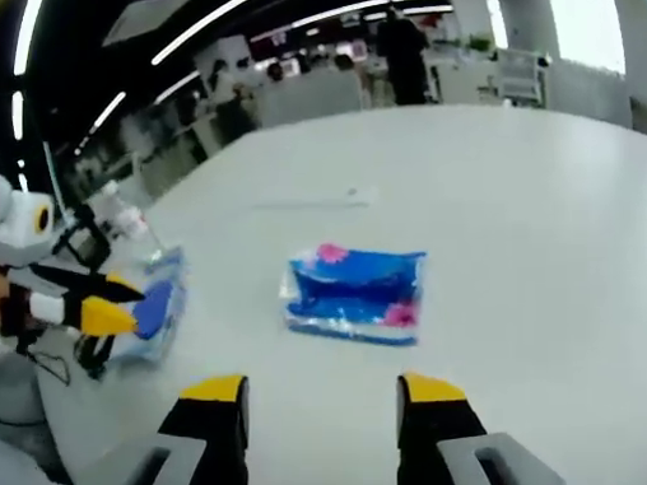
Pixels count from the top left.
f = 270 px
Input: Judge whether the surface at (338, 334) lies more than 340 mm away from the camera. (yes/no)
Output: No
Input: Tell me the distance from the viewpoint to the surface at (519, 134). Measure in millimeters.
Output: Approximately 460 mm
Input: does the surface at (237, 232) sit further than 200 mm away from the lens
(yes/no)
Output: Yes
